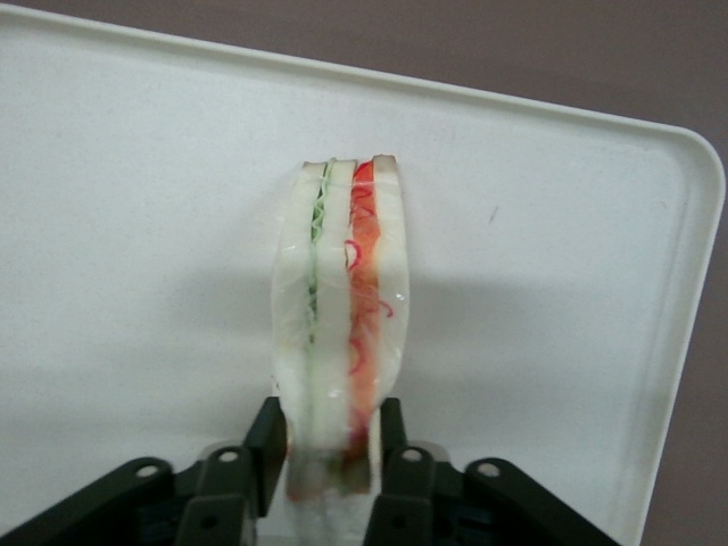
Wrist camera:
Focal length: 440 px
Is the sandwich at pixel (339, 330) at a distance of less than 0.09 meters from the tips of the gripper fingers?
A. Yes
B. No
A

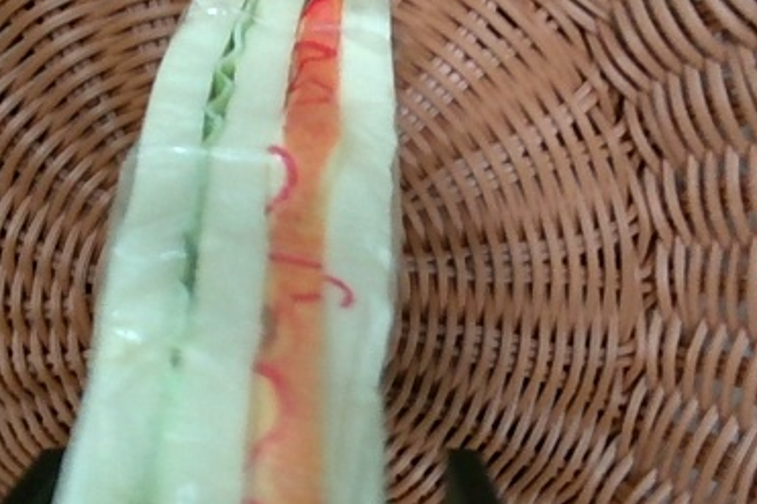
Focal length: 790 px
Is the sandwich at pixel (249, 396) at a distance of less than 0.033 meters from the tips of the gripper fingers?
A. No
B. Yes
A

